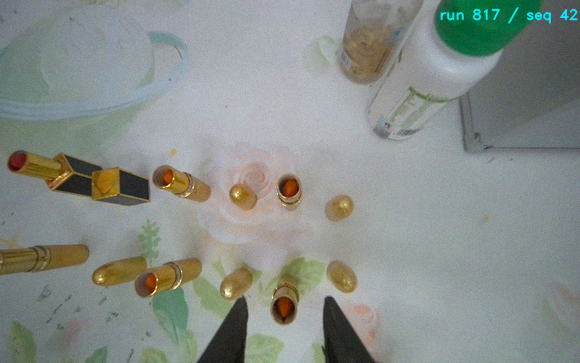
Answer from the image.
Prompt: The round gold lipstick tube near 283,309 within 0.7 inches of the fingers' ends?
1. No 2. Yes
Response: 1.

